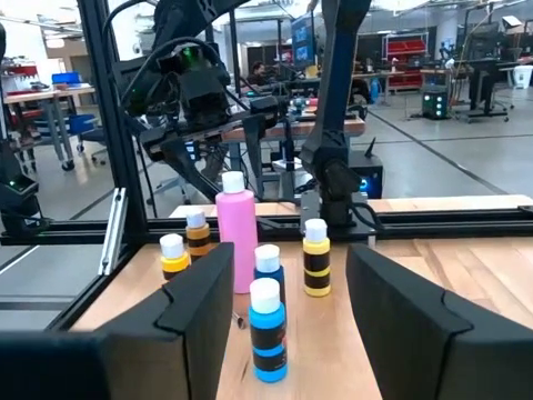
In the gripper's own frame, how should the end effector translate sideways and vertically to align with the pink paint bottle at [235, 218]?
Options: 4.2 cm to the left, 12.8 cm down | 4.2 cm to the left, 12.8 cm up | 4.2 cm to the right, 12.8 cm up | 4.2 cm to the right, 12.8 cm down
4.2 cm to the left, 12.8 cm down
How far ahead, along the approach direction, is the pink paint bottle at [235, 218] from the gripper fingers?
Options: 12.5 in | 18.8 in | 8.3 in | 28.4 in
12.5 in
